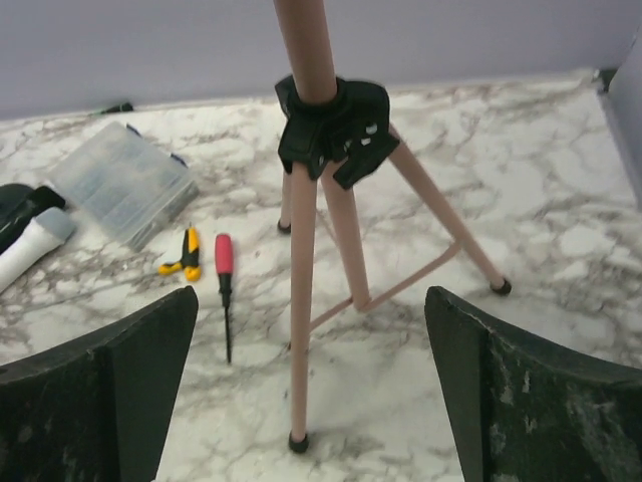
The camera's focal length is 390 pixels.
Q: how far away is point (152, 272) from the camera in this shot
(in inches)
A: 20.3in
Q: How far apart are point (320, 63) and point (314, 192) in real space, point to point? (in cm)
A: 6.4cm
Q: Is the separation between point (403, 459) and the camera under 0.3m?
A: no
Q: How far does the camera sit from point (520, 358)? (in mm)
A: 78mm
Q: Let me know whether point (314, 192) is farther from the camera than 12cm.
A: yes
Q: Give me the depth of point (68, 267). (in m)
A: 0.542m
